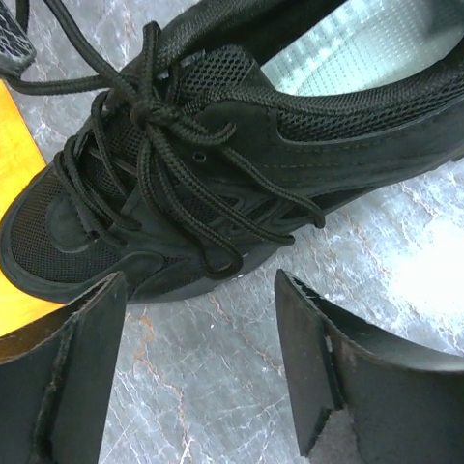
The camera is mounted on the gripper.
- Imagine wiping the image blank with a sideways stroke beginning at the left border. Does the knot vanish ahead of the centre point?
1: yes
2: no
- 1
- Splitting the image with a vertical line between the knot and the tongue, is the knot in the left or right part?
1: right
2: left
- 2
